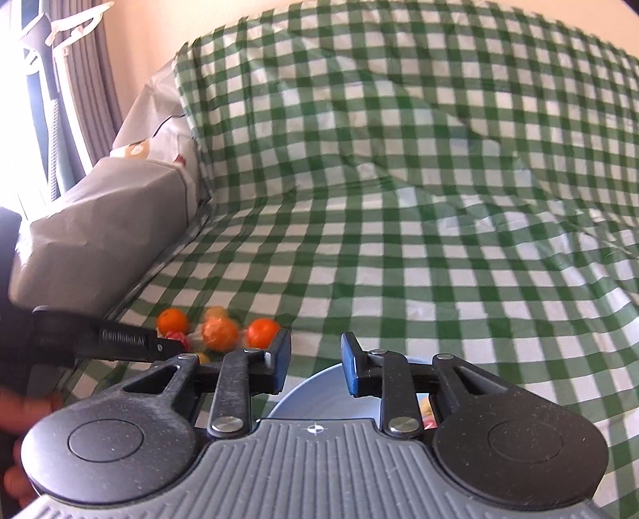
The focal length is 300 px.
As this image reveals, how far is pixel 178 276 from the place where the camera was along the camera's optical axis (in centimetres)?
41.7

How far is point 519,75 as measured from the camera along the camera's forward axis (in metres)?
0.387

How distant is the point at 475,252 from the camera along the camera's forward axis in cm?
38.6

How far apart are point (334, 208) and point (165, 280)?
29.9 cm

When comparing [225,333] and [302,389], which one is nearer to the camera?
[302,389]

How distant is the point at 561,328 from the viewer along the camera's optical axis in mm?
256

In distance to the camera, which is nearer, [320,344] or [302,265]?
[320,344]

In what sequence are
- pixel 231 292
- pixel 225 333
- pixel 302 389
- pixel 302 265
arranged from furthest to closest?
pixel 302 265, pixel 231 292, pixel 225 333, pixel 302 389

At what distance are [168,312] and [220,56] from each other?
0.535m

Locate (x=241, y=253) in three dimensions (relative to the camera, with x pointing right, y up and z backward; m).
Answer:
(-0.113, 0.021, -0.443)

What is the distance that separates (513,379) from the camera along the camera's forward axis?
22.7 cm

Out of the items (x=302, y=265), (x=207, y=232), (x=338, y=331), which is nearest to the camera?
(x=338, y=331)

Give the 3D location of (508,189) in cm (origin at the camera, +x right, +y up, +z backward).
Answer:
(34.6, 14.2, -44.5)

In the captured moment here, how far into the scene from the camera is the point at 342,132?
50.5 cm

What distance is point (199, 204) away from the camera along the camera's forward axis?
0.545m

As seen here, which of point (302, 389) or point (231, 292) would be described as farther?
point (231, 292)

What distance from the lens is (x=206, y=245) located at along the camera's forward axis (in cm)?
47.7

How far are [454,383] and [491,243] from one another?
399 mm

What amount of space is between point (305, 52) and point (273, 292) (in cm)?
45.4

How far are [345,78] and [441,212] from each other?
11.89 inches

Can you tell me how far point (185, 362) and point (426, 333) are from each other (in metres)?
0.266

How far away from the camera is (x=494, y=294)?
31.8 cm

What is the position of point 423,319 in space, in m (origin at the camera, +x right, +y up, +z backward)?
(0.117, -0.056, -0.310)
